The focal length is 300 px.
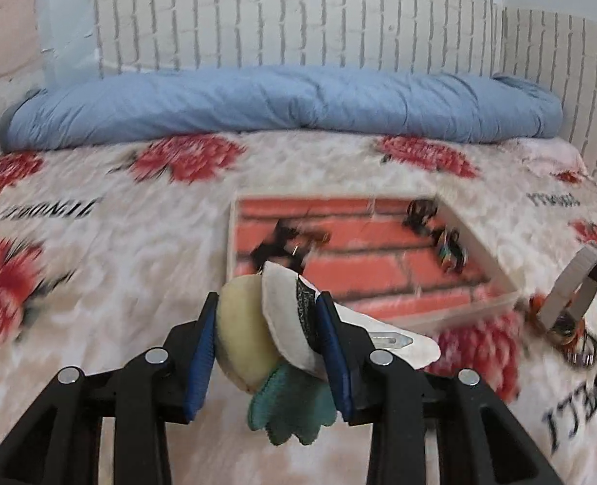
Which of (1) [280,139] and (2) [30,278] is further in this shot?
(1) [280,139]

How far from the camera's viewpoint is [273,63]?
0.992 metres

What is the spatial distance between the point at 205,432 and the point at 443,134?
35.47 inches

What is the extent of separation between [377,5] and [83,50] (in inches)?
46.53

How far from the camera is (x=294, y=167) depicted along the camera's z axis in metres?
0.566

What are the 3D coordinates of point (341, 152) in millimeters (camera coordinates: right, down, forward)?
(98, -196, 640)

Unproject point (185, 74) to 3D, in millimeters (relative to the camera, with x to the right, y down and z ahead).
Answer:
(-330, -506, 756)

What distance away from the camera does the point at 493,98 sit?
75.4cm

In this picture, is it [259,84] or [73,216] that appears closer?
[73,216]

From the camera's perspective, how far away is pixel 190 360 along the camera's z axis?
79 mm

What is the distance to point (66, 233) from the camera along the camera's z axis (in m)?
0.353

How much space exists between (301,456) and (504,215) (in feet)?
1.678

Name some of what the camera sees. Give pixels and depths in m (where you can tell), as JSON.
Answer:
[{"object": "plush hair clip", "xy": [263, 345], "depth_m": 0.096}, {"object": "shallow clear tray", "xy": [507, 277]}, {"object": "rolled blue quilt", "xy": [278, 107], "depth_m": 0.699}, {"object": "floral blanket", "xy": [83, 258], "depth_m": 0.319}]

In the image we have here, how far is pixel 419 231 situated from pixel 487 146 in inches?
27.04

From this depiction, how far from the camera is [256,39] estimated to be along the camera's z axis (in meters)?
0.921

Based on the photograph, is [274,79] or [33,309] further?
[274,79]

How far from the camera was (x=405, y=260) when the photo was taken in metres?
0.365

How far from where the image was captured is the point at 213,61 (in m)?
0.946
